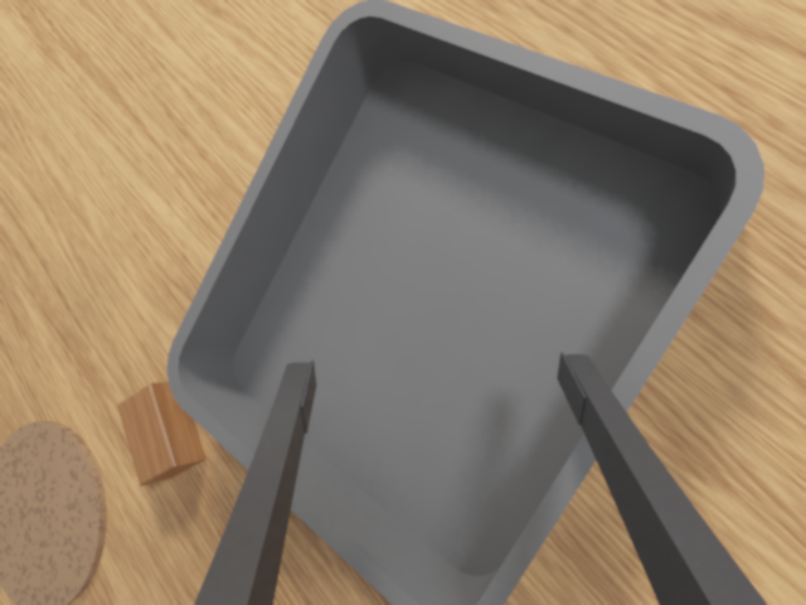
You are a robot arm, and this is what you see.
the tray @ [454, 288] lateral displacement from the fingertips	Right 1.1 cm.
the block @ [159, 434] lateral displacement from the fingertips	Left 11.2 cm.
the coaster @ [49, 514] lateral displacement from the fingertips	Left 18.9 cm.
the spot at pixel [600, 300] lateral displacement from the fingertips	Right 5.7 cm.
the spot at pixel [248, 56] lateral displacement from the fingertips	Left 7.8 cm.
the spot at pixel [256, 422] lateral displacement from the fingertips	Left 6.6 cm.
